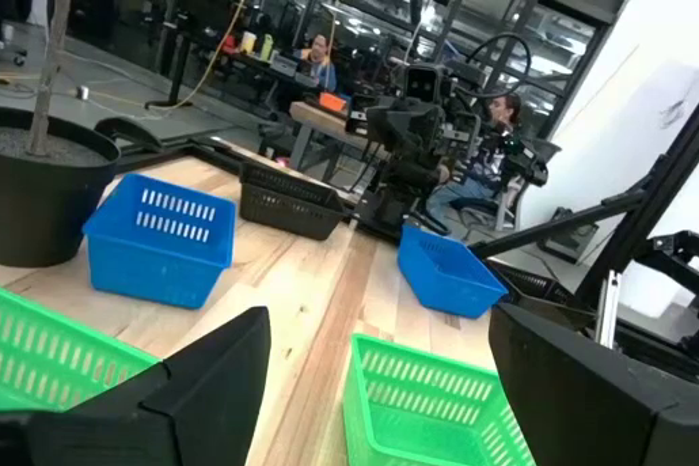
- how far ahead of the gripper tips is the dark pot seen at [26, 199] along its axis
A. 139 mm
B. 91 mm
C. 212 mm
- C. 212 mm
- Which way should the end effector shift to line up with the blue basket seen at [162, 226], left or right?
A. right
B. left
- B. left
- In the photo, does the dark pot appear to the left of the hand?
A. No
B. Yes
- B. Yes
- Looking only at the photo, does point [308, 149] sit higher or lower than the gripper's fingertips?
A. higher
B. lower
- A. higher
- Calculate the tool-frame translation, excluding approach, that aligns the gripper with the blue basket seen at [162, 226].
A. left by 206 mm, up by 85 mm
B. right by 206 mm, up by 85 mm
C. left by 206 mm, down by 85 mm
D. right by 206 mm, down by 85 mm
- C. left by 206 mm, down by 85 mm
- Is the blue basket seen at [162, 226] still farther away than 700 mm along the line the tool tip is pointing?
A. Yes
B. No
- B. No
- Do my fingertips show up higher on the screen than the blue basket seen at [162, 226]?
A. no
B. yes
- A. no
